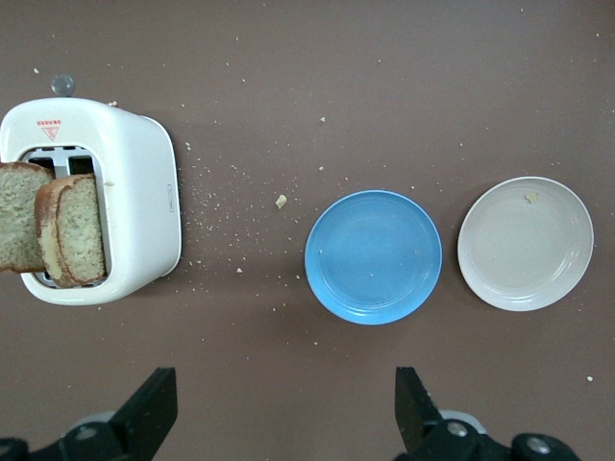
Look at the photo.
* **nearer of the spot at pixel 149,141 and the spot at pixel 572,106:** the spot at pixel 149,141
* **excess range of the spot at pixel 42,431 relative to the spot at pixel 136,396:** 47 centimetres
* **the spot at pixel 562,71 observed depth:** 52 centimetres
* **measured depth of the spot at pixel 208,50:** 52 centimetres
* **viewer distance to the spot at pixel 581,71:** 52 centimetres
* **line length the spot at pixel 208,50 to the spot at pixel 562,71:** 50 centimetres
